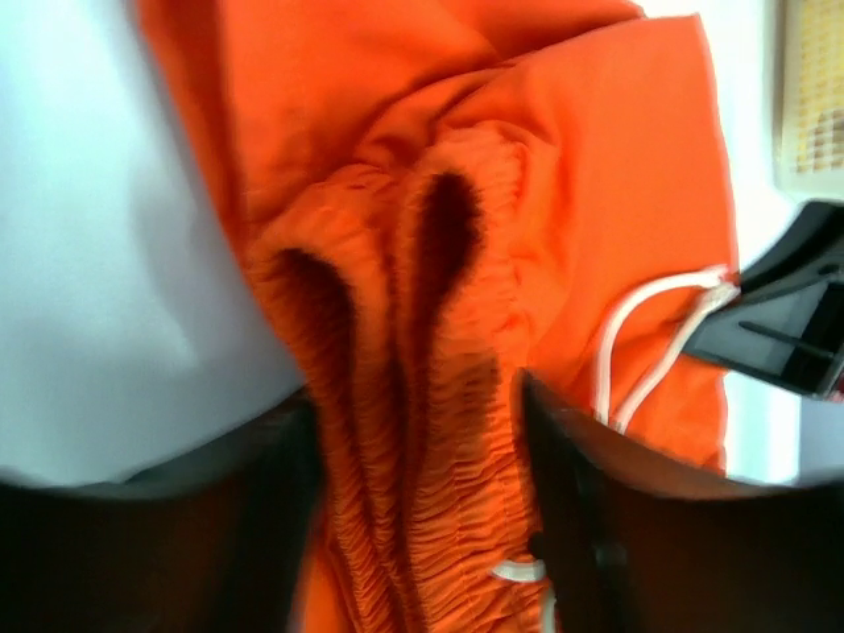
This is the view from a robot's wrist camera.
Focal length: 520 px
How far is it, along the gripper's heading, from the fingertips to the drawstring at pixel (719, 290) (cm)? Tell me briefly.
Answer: Looks like 8.7 cm.
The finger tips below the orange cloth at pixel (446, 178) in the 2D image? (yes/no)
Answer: Yes.
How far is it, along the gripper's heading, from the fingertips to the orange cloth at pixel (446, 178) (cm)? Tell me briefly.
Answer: Looks like 2.0 cm.
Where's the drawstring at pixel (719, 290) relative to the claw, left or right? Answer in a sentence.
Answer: Pretty sure it's right.
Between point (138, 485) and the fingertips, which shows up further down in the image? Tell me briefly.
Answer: Point (138, 485) is further down in the image.
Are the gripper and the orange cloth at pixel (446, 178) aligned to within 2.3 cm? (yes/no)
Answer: No.
